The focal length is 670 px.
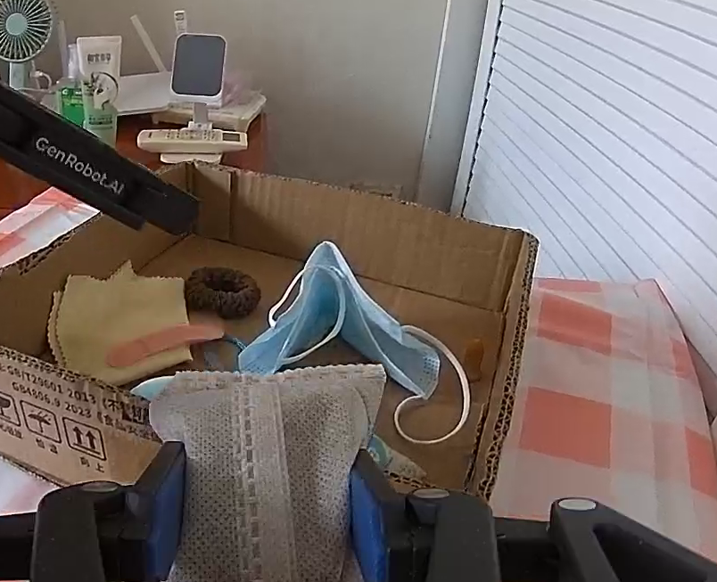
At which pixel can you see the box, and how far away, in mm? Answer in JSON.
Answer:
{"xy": [23, 374], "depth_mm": 248}

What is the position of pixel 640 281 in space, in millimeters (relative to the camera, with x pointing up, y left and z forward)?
(9, -248, 546)

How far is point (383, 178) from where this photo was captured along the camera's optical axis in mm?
1118

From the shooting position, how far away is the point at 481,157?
39.20 inches

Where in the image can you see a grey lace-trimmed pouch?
(268,454)

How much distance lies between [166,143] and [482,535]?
73.7cm

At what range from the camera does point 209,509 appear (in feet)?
0.416

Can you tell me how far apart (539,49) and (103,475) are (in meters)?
0.731

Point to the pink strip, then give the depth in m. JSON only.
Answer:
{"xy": [157, 343], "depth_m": 0.345}

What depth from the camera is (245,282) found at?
0.407m

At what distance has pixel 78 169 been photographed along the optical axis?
0.190 meters

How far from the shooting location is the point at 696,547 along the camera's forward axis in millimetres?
294

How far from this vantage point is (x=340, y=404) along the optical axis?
5.62 inches

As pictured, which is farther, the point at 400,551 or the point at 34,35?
the point at 34,35

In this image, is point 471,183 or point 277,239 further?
point 471,183

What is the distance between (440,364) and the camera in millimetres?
381

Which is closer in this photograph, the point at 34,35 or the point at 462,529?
the point at 462,529

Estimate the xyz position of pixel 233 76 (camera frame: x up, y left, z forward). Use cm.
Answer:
(30.0, 16.9, 88.1)

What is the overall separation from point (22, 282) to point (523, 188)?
0.669 metres

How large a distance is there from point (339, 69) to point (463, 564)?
99.7 cm
